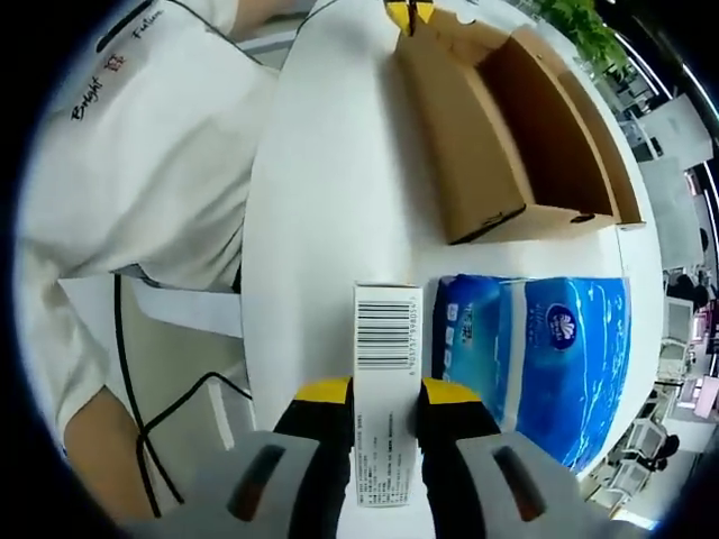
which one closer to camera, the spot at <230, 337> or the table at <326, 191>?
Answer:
table at <326, 191>
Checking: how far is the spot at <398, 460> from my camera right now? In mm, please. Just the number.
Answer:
78
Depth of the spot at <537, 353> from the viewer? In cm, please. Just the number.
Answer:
8.5
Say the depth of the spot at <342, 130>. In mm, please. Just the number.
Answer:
186
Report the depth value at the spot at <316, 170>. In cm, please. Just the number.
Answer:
17.8
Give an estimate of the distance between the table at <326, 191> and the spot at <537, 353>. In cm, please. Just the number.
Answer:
17.9
